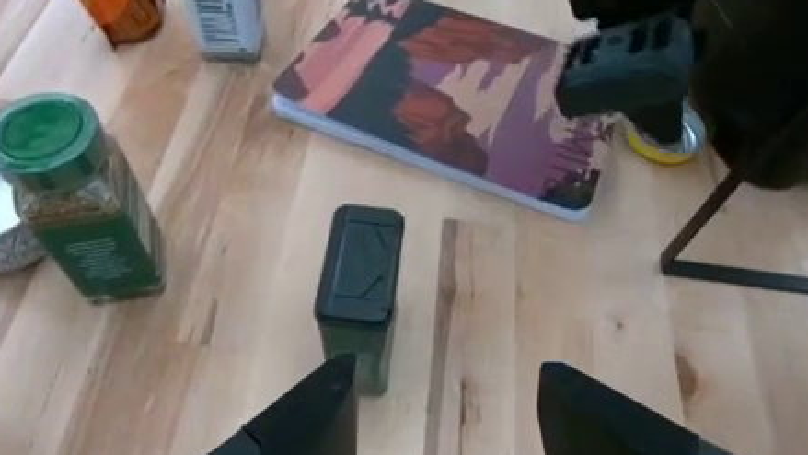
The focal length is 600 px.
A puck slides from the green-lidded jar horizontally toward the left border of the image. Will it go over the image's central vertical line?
No
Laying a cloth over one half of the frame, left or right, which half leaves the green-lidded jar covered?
Left
